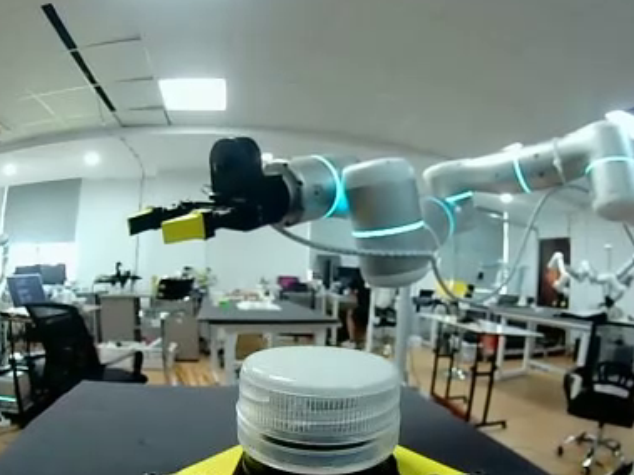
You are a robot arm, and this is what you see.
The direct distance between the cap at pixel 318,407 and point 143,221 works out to 37 centimetres.
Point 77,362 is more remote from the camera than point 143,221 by 104 centimetres.
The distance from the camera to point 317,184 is 48 centimetres.
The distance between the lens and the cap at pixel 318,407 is 8 centimetres.
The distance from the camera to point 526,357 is 400 centimetres.
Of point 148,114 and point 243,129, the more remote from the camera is point 243,129.
